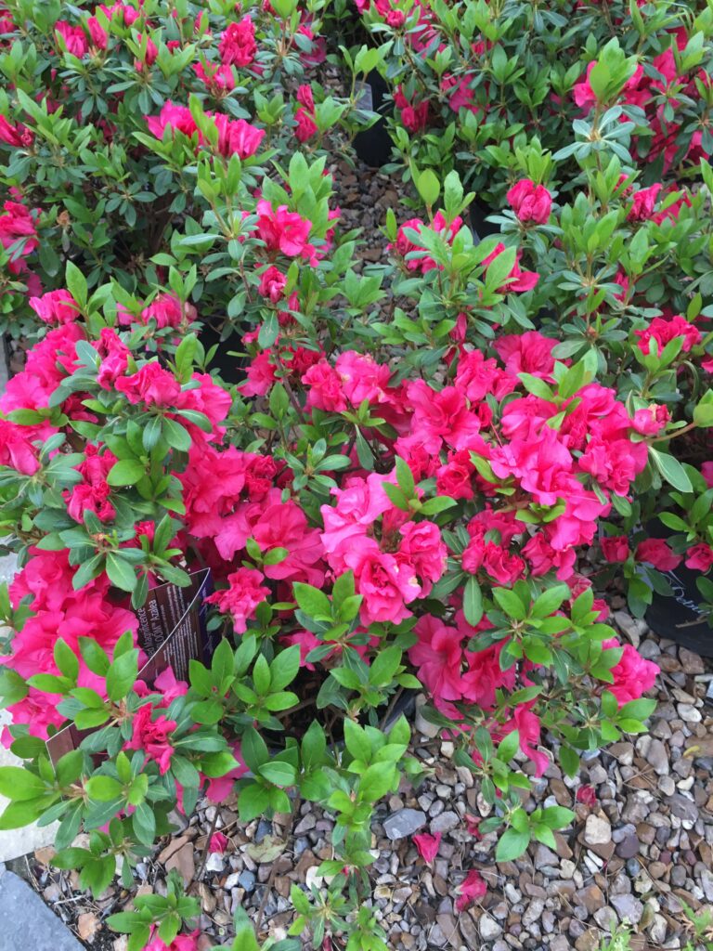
Operator: Determine whether the magenta bloom near (153, 737) is positioned at a distance of less than 280 mm from the camera. Answer yes or no.
Robot: No.
Operator: What's the range from the camera to the pink azalea flower near (630, 673) (millimeters)?
Robot: 792
Operator: In terms of depth, which comes first from the camera: the plant label tag near (162, 642) or the black plastic nursery pot near (379, 132)?
Robot: plant label tag
Operator: What's the distance to the surface at (703, 661) from the camera position (millimeters)?
Robot: 1076
Operator: In this photo, does the surface at (35, 471) lie less than 1400 mm from the point the shot was taken from? Answer yes or no.
Robot: Yes.
Operator: Less than 1000 mm between the lens and the surface at (471, 282)? Answer yes or no.
Robot: Yes.
